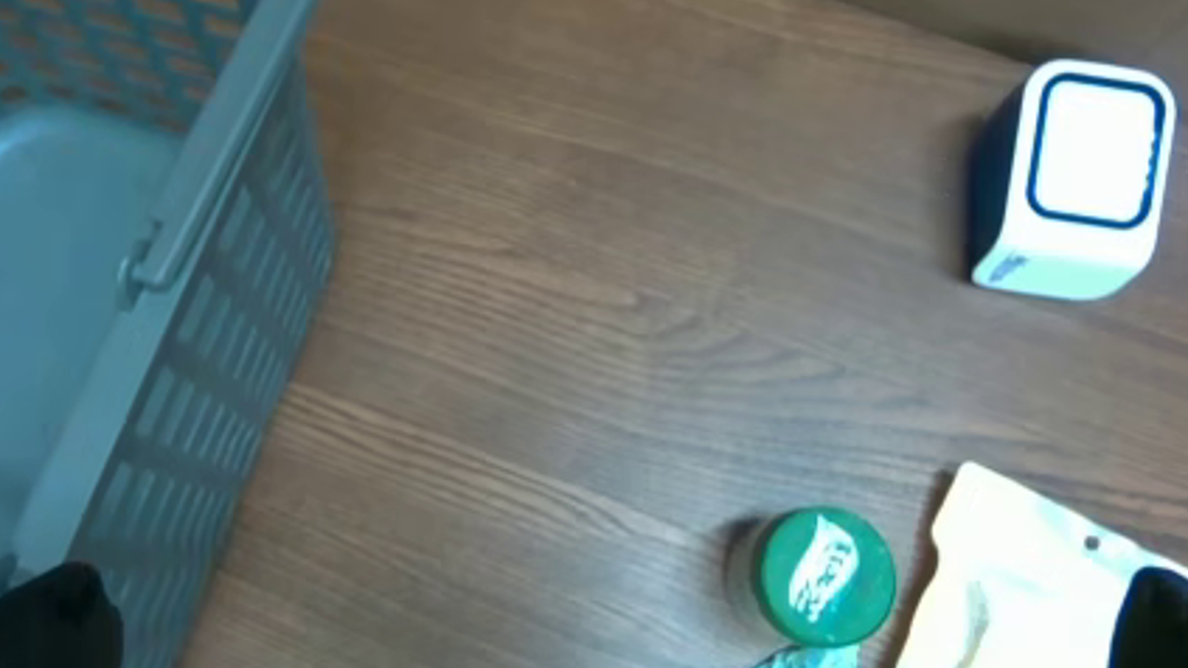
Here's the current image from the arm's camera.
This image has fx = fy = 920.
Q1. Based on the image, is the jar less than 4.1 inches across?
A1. Yes

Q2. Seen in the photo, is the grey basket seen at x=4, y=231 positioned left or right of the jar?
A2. Left

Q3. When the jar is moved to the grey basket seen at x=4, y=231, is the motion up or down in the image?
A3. Up

